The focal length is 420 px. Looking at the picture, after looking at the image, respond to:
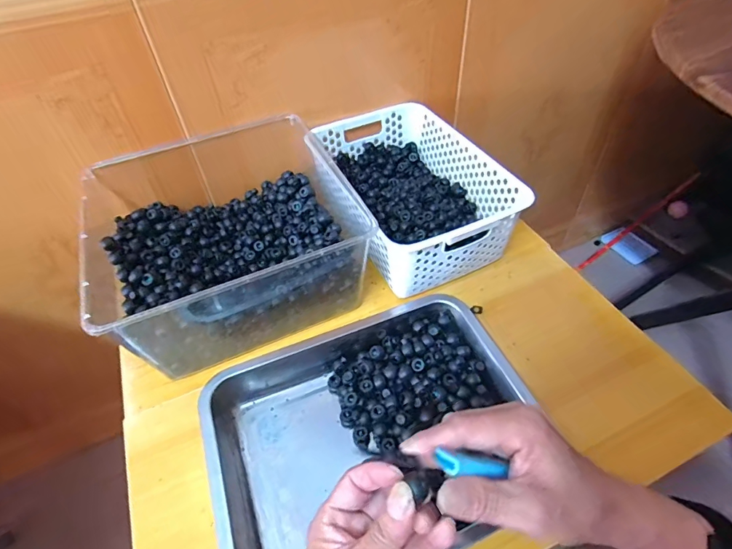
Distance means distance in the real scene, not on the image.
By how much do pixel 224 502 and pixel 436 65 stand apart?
0.647m

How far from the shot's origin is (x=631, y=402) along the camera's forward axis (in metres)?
0.457

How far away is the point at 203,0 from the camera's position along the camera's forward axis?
19.59 inches

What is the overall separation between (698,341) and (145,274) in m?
1.234

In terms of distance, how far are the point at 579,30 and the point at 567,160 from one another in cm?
31.3

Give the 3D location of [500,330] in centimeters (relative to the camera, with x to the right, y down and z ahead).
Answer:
(17.0, 7.0, 53.0)

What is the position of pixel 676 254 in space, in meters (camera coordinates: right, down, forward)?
(0.925, -0.060, 1.254)

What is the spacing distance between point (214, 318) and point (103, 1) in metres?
0.366

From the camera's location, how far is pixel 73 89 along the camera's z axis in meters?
0.507

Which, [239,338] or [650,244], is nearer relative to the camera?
[239,338]

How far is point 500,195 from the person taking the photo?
581mm

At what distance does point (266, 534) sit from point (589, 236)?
1.537 meters

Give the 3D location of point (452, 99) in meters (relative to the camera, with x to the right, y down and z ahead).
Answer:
(0.147, -0.294, 0.712)

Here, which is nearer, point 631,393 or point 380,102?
point 631,393

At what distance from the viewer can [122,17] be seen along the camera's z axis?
47.9 centimetres

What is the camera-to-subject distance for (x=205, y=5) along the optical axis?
19.76 inches

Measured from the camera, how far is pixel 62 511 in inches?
35.60

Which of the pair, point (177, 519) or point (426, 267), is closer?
point (177, 519)

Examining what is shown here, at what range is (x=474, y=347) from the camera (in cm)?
48.5

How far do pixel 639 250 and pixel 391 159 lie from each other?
38.43 inches

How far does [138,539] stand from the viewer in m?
0.392

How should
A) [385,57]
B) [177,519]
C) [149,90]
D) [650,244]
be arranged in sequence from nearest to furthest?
1. [177,519]
2. [149,90]
3. [385,57]
4. [650,244]

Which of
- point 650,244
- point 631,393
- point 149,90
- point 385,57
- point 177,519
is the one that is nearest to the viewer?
point 177,519
